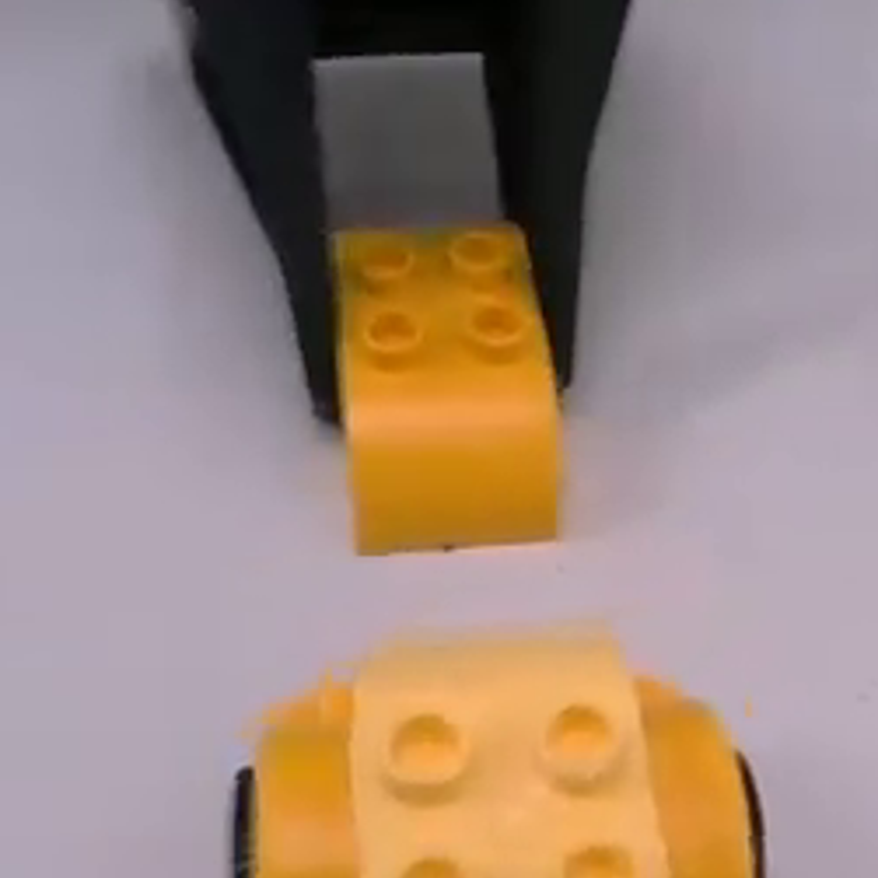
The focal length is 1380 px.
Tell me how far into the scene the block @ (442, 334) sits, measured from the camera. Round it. 21 centimeters
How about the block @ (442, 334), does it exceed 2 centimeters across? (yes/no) Yes
